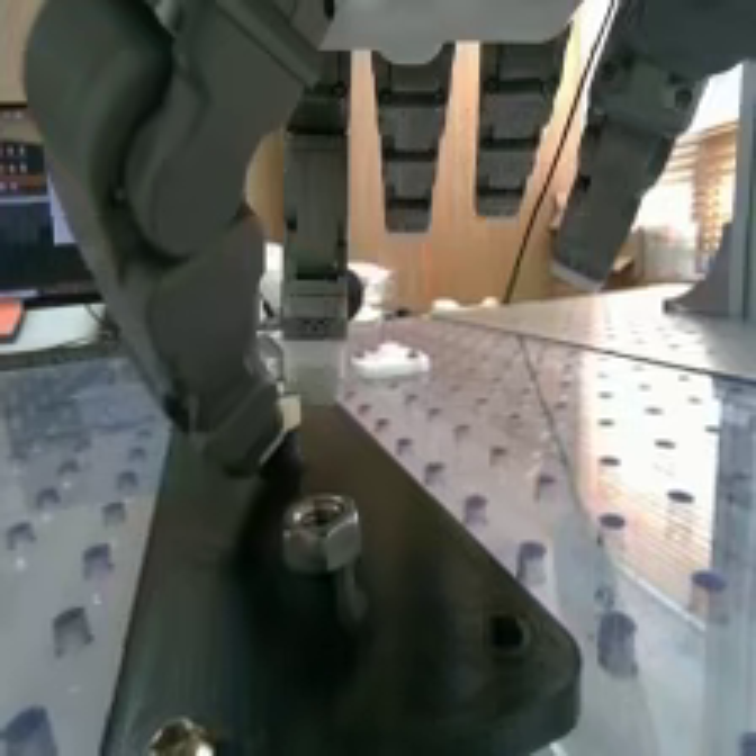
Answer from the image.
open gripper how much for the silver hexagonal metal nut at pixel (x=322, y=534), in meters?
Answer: 0.012 meters
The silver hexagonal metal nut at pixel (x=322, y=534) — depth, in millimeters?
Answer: 75 millimeters
